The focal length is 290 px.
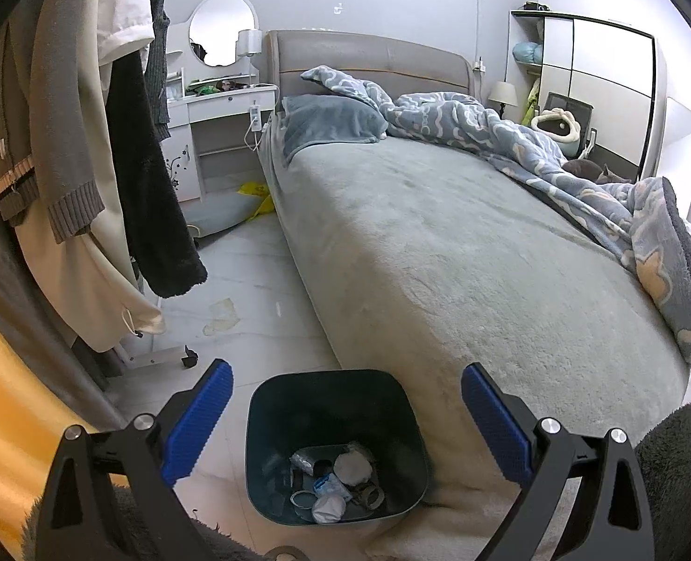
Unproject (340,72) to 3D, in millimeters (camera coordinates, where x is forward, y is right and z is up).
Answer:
(1185, -24, 1058)

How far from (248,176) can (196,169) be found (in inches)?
16.35

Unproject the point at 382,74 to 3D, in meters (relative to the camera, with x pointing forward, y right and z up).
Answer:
(1.483, 0.235, 1.317)

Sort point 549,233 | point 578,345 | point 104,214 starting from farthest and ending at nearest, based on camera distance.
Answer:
1. point 549,233
2. point 104,214
3. point 578,345

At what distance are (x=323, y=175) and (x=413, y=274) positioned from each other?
442mm

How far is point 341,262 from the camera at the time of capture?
1.760 feet

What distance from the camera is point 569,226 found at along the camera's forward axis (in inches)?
19.21

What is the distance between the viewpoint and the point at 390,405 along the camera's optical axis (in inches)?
15.86

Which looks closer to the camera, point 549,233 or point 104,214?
point 104,214

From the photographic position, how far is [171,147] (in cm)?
121.0

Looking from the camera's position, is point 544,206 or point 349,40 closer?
point 544,206

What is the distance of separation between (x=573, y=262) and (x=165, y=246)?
72.1cm

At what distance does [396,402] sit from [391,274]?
0.607 ft

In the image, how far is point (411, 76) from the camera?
1546 millimetres

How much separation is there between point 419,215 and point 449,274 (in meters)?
0.160

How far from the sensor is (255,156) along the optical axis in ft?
5.413

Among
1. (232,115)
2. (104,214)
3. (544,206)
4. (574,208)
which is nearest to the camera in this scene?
(104,214)

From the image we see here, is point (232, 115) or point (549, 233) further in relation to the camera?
point (232, 115)

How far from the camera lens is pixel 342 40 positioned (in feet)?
4.363

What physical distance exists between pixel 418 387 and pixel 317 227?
0.459 m

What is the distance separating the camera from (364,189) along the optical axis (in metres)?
0.568

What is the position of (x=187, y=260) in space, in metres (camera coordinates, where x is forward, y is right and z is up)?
(0.496, -0.305, 0.039)

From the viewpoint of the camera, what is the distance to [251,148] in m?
1.582
